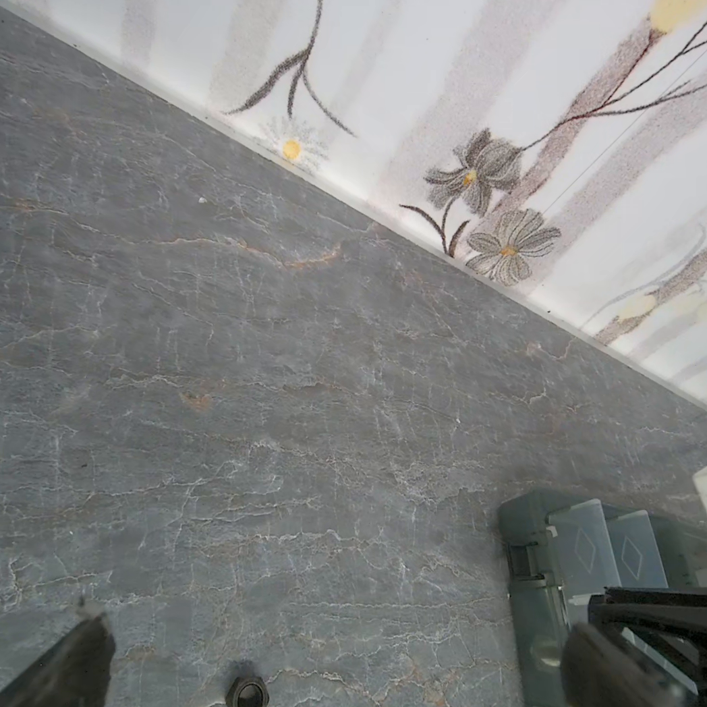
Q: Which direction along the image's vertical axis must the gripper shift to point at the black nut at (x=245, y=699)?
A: Down.
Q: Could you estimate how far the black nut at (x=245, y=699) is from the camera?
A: Approx. 25.5 centimeters.
